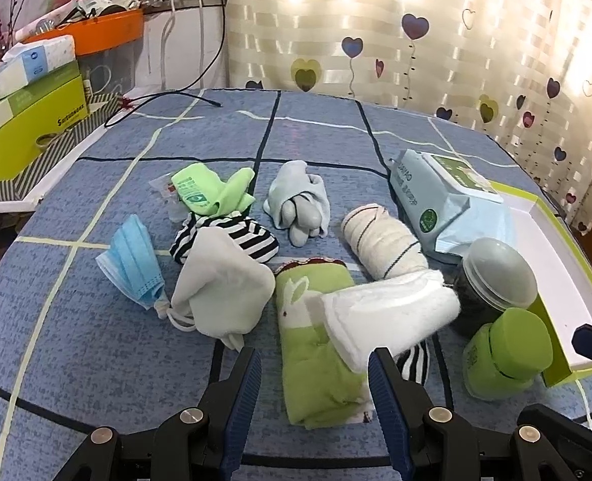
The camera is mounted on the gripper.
Q1. distance from camera to point 61,200? Tell me briefly.
A1. I'd say 29.7 centimetres.

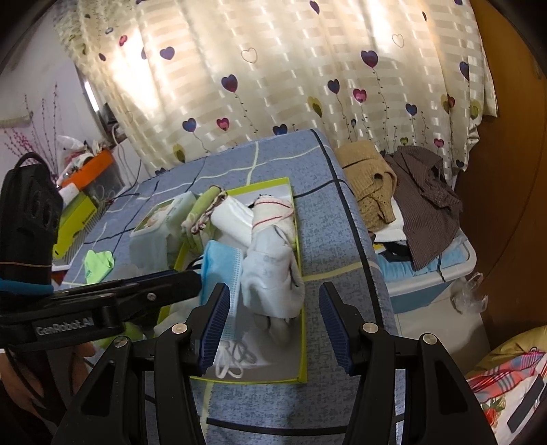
Q2. distance from camera to point 267,173? Tell me briefly.
A2. I'd say 41.7 centimetres.

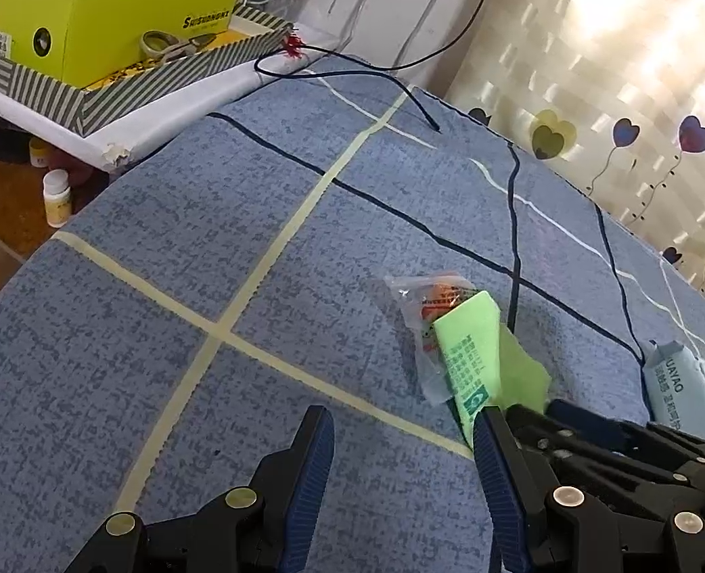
Q3. distance from camera to point 168,513? Tell me briefly.
A3. I'd say 13.0 centimetres.

